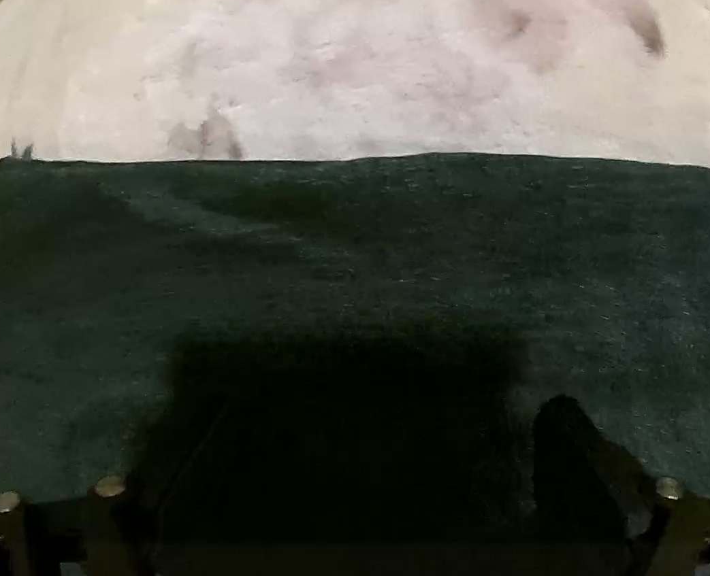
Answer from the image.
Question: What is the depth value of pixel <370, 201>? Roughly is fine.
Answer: Roughly 12 cm from the viewpoint.

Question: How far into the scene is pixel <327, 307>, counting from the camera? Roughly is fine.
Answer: Roughly 12 cm from the viewpoint.

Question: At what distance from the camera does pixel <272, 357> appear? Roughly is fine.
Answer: It's about 12 cm away.

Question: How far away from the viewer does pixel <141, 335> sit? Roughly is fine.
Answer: Around 12 cm.

